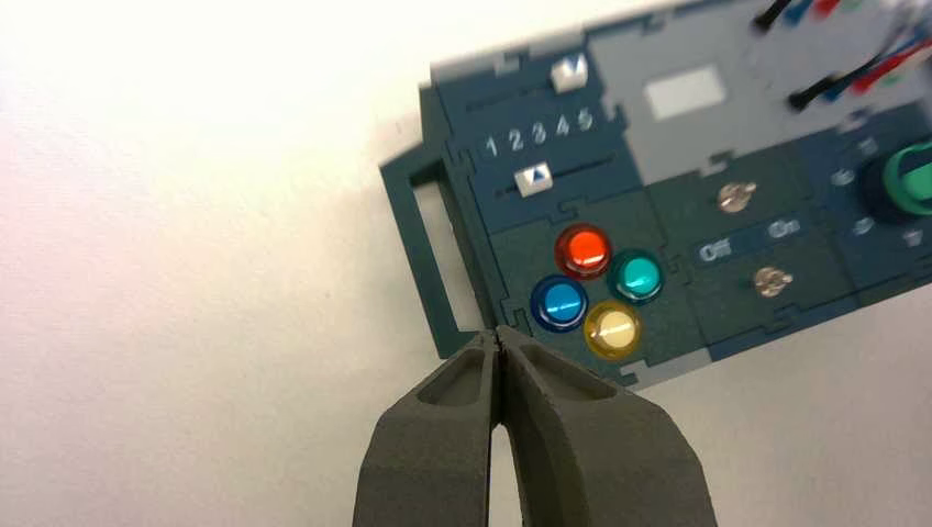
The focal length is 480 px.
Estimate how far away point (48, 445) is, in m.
0.321
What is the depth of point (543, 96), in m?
0.286
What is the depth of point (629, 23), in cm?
29.7
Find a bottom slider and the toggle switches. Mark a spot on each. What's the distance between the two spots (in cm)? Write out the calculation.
Bottom slider: at (535, 179), depth ~ 26.5 cm
Toggle switches: at (734, 197), depth ~ 28.3 cm
Difference across the image ~ 12.2 cm
Depth difference = 28.3 - 26.5 = 1.8 cm
Straight-line distance = sqrt(difference across the image**2 + depth difference**2) = sqrt(12.2**2 + 1.8**2) = 12.3 cm
